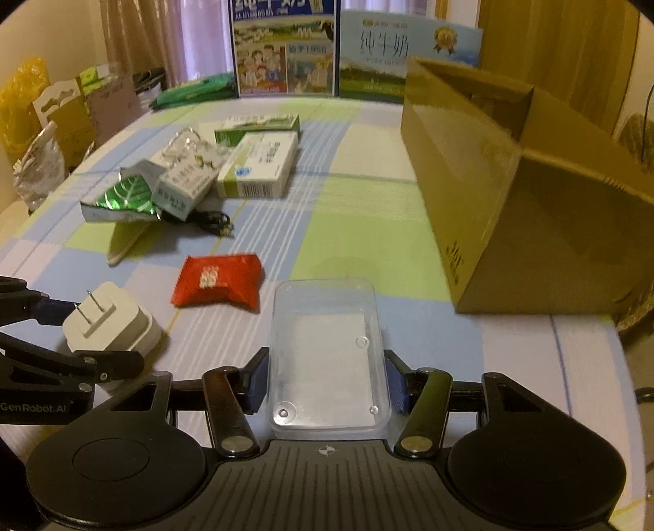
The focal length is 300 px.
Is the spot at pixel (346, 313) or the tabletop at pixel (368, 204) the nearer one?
spot at pixel (346, 313)
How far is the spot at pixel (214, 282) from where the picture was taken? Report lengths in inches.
8.3
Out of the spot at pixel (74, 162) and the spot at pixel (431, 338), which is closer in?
spot at pixel (431, 338)
